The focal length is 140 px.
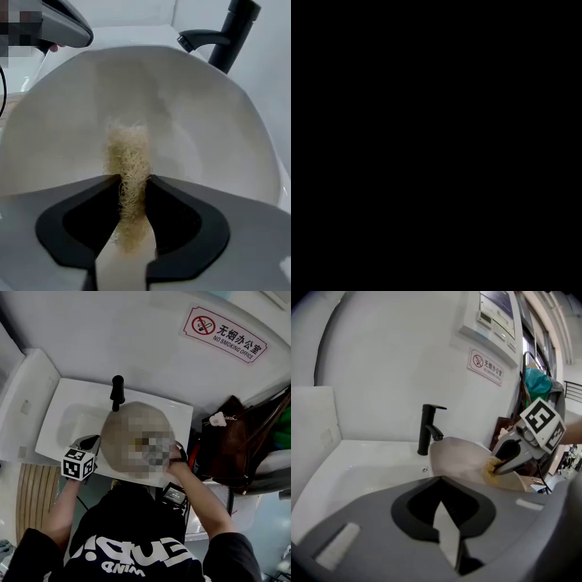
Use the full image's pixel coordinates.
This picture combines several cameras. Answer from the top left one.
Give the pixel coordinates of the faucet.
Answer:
[235,27]

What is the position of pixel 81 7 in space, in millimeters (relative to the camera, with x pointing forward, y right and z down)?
(287, -211, -436)

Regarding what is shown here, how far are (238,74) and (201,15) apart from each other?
0.214m

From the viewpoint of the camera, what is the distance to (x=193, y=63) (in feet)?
0.522

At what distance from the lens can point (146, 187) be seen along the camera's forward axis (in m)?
0.109

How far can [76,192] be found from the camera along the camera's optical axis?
78mm

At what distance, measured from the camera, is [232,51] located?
0.159m

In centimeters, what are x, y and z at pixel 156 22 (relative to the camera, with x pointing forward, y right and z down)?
(39.0, 4.7, -44.4)

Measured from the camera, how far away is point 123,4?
311mm

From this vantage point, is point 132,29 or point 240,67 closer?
point 240,67

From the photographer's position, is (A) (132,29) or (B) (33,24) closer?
(B) (33,24)

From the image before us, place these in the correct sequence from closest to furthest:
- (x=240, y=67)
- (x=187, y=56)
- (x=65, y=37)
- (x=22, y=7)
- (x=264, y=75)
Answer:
(x=22, y=7) → (x=65, y=37) → (x=187, y=56) → (x=264, y=75) → (x=240, y=67)

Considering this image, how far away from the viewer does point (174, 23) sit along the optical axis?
15.51 inches

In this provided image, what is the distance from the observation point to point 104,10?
0.316 m

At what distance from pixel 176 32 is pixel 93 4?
1.005ft

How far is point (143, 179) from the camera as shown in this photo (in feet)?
0.353

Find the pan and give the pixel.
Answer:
(212,136)

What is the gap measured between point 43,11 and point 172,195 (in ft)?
0.655

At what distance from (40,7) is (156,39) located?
0.366m
